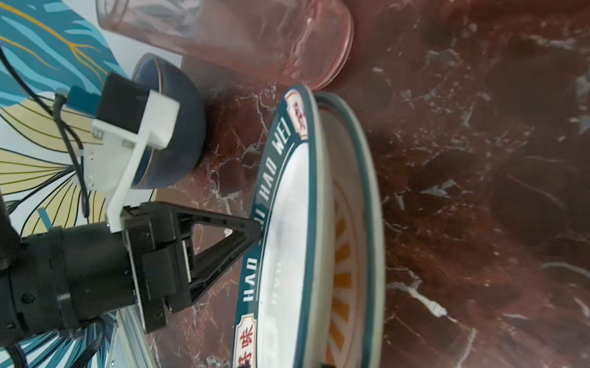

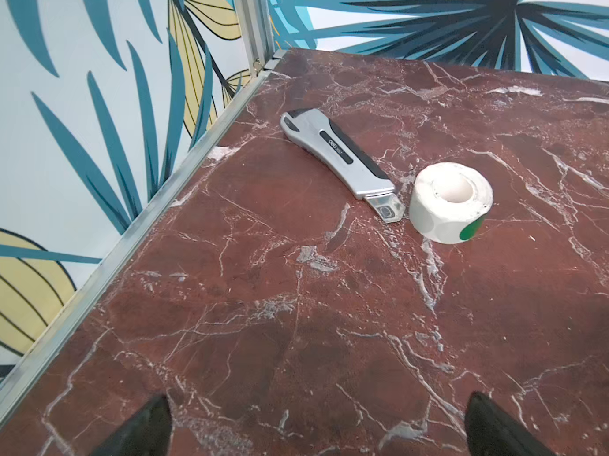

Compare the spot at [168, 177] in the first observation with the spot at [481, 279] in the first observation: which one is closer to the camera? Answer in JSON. {"estimate": "spot at [481, 279] in the first observation"}
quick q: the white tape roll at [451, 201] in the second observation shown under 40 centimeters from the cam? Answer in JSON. {"estimate": true}
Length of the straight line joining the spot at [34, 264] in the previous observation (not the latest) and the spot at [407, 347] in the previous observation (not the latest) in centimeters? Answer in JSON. {"estimate_cm": 20.7}
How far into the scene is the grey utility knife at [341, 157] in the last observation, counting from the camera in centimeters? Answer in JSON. {"estimate_cm": 26.1}
